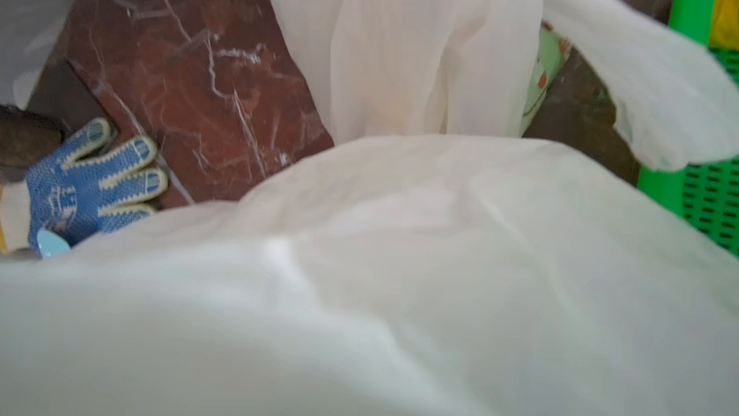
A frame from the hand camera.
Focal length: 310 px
Do you know how far the fingertips are from the blue knit glove @ <84, 187>?
(1) 18.1 cm (2) 27.7 cm (3) 42.3 cm
(3)
